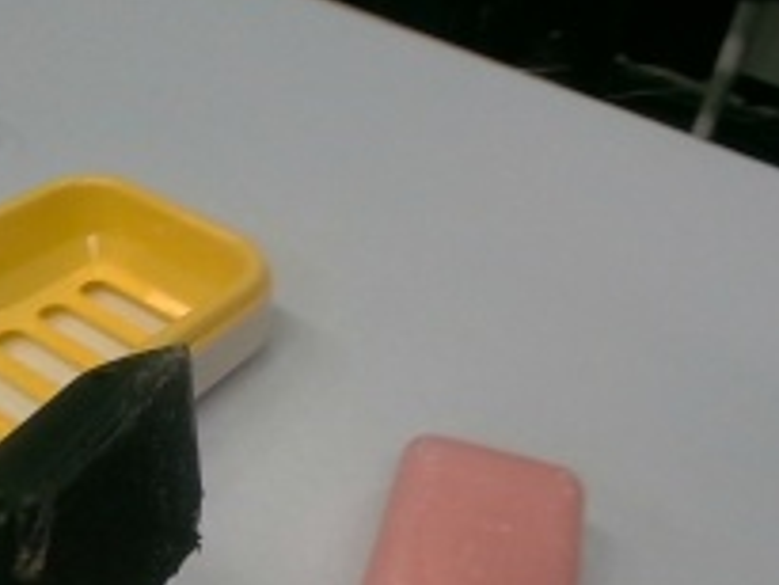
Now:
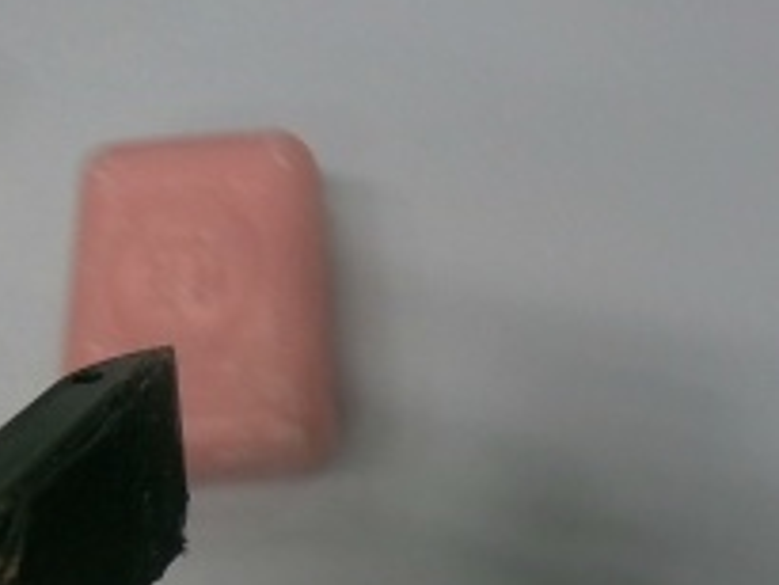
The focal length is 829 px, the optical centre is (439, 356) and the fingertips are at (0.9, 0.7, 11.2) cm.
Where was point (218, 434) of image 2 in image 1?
out of view
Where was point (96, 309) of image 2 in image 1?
[396, 569]
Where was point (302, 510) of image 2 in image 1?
out of view
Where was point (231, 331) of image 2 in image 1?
out of view
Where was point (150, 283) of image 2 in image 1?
[447, 558]
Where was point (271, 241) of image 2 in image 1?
[551, 549]
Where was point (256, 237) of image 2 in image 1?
[539, 543]
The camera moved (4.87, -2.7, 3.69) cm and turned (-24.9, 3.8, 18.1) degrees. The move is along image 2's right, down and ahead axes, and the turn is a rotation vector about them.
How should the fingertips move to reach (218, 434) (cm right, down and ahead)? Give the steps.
Match in image 1: out of view, so can't triangulate
Depth by eye ≈ 15.6 cm
Right of the camera = (x - centre x) · depth / focal length = (218 - 439) · 15.6 / 829 = -4.2 cm
Down from the camera = (y - centre y) · depth / focal length = (434 - 356) · 15.6 / 829 = 1.5 cm
From the fingertips = (right, down, depth) - fingertips = (-4.2, 1.5, 15.6) - (0.9, 0.7, 11.2) = (-5.1, 0.8, 4.4) cm
Between the fingers? no
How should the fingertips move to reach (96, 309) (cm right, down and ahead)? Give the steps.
Match in image 1: (396, 569)
Lens distortion: small
With the camera's turn undone = (396, 569) rotated by (24.9, -3.8, -18.1) degrees = (353, 220)
Disparity in x = 353 - 96 = 257 px
Pixels from centre = 353 - 439 = -86 px
Depth = (focal length · move right - pixels from centre · move ahead) / disparity = (829 · 4.87 - (-86) · 3.69) / 257 = (4037.23 - (-317.34)) / 257 = 4354.57 / 257 = 16.9 cm
Right of the camera = (x - centre x) · depth / focal length = (96 - 439) · 16.9 / 829 = -7.0 cm
Down from the camera = (y - centre y) · depth / focal length = (309 - 356) · 16.9 / 829 = -1.0 cm
From the fingertips = (right, down, depth) - fingertips = (-7.0, -1.0, 16.9) - (0.9, 0.7, 11.2) = (-7.9, -1.7, 5.7) cm
Between the fingers? no
